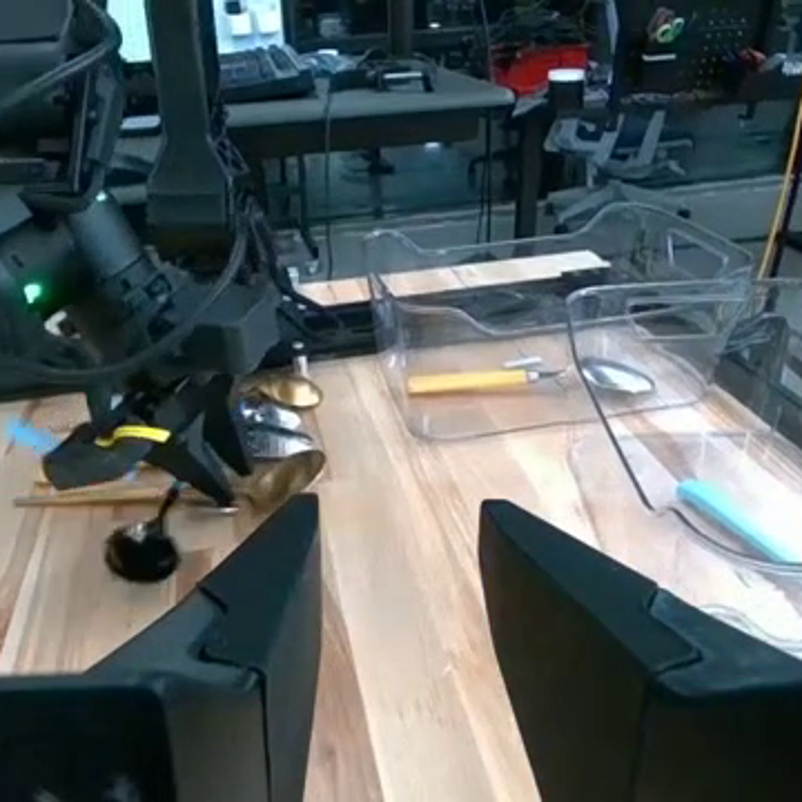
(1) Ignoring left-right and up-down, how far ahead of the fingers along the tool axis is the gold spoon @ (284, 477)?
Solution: About 0.331 meters.
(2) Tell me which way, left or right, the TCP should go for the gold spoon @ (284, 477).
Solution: Left.
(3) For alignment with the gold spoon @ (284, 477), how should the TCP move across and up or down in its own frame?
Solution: 0.055 meters to the left and 0.160 meters down.
